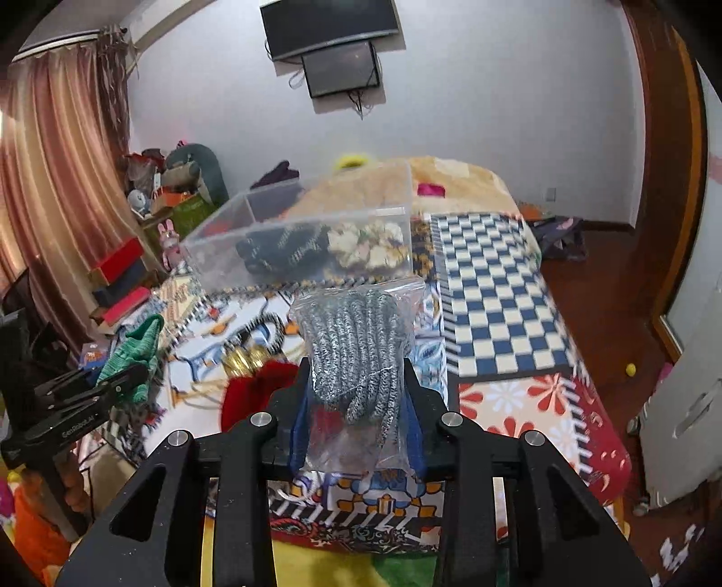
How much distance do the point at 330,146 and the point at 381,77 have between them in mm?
529

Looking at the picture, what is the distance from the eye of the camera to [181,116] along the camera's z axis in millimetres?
1377

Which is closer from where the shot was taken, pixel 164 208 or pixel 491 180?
pixel 491 180

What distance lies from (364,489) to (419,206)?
64.7 centimetres

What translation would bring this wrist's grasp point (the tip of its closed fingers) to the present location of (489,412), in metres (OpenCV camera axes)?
(0.083, 0.032, 0.017)

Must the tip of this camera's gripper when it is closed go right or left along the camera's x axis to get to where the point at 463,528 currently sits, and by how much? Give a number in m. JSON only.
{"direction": "right", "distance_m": 0.021}

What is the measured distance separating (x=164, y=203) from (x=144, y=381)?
1.586 meters

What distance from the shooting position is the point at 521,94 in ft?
3.447

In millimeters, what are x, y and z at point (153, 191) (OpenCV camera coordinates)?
(-1351, -735, 1436)

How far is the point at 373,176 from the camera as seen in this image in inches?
13.60

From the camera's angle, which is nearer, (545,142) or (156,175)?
(545,142)

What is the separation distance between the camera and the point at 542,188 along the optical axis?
4.549 ft

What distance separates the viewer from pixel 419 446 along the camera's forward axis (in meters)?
0.068

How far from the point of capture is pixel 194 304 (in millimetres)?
317

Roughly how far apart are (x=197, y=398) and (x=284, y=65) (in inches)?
70.08

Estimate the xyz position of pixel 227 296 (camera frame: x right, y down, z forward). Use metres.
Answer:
(-0.148, -0.003, 0.309)

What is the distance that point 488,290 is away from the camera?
226 mm

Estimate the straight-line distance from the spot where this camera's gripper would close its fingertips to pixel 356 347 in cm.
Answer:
1.7

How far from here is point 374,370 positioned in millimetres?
111

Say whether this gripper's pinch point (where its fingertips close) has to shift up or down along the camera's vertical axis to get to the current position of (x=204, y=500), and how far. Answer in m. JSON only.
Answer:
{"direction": "down", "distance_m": 0.021}

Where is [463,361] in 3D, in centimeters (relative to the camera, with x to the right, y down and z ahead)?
(7.7, 4.3, 18.1)

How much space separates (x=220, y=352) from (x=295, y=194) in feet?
0.820

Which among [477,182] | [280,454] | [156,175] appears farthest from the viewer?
[156,175]

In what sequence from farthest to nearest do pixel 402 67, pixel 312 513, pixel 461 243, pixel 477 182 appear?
pixel 402 67
pixel 477 182
pixel 461 243
pixel 312 513

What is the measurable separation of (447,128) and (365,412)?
5.451ft

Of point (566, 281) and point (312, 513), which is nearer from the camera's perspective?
point (312, 513)

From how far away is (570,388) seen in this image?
0.450 feet
